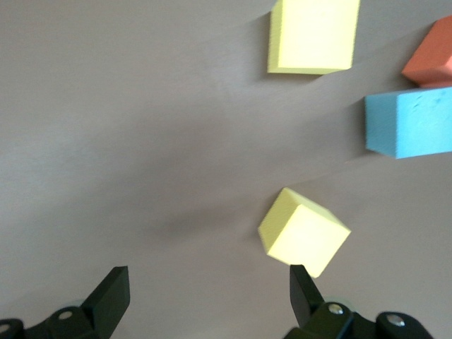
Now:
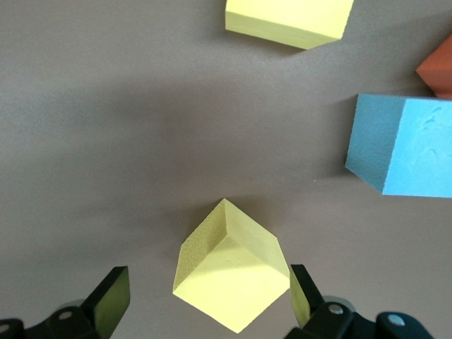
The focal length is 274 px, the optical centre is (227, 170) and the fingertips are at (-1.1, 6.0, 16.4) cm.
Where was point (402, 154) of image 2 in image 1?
[404, 129]
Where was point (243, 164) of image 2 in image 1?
[293, 161]
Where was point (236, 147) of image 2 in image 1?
[287, 150]
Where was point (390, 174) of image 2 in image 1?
[399, 144]
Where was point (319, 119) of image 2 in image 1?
[341, 118]
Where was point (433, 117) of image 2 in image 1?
[418, 102]
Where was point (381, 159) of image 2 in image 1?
[390, 136]
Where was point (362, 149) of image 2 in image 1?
[376, 132]
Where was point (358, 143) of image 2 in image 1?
[372, 129]
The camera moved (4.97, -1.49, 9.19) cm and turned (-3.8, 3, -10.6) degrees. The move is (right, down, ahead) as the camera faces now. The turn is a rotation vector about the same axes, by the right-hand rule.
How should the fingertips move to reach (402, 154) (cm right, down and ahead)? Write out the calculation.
Same point in image 1: (404, 129)
Lens distortion: small, but the point shifts too little to triangulate reliably
Depth: about 16.1 cm
Right of the camera = (x - centre x) * depth / focal length = (402 - 227) * 16.1 / 274 = 10.3 cm
Down from the camera = (y - centre y) * depth / focal length = (154 - 170) * 16.1 / 274 = -0.9 cm
Offset = (right, down, depth) - fingertips = (10.3, -0.9, 16.1) - (-1.1, 6.0, 16.4) = (11.4, -6.9, -0.3) cm
Would the fingertips close on that exact spot? no
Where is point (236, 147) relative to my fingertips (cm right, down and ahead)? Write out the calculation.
Same point in image 1: (287, 150)
Lens distortion: small
With the camera's turn undone = (287, 150) rotated by (3.8, -3, 10.6) degrees = (277, 142)
Disparity in x = 277 - 236 = 41 px
Pixels from centre = 277 - 227 = 50 px
Depth = (focal length * move right - pixels from centre * move ahead) / disparity = (274 * 4.97 - 50 * 9.19) / 41 = (1361.78 - 459.5) / 41 = 902.28 / 41 = 22.0 cm
Right of the camera = (x - centre x) * depth / focal length = (236 - 227) * 22.0 / 274 = 0.7 cm
Down from the camera = (y - centre y) * depth / focal length = (147 - 170) * 22.0 / 274 = -1.8 cm
Offset = (right, down, depth) - fingertips = (0.7, -1.8, 22.0) - (-1.1, 6.0, 16.4) = (1.8, -7.8, 5.6) cm
Would the fingertips close on that exact spot? no
